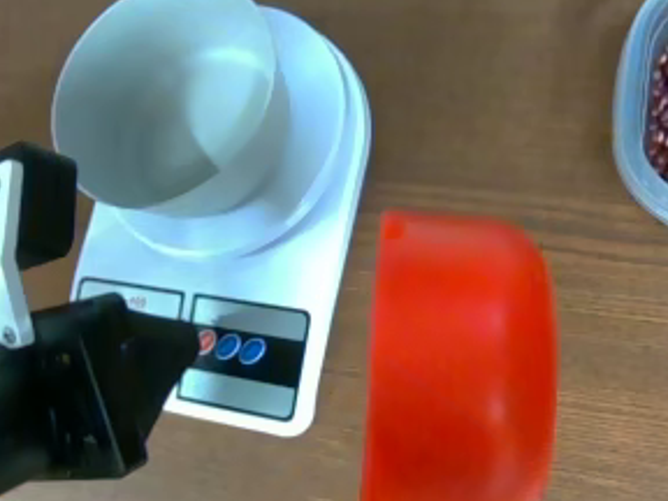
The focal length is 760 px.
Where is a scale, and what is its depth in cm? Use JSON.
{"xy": [233, 272], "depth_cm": 39.2}
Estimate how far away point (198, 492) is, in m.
0.394
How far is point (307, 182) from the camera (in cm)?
37.6
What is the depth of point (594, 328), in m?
0.354
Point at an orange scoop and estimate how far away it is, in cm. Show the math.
Pixel: (460, 416)
Endpoints: (372, 384), (555, 396)
Size in pixels = sqrt((555 - 372)**2 + (396 - 384)**2) = 183 px
Actual size ~ 2.4 cm
Depth = focal length * actual size / size in pixels = 760 * 2.4 / 183 = 10.0 cm
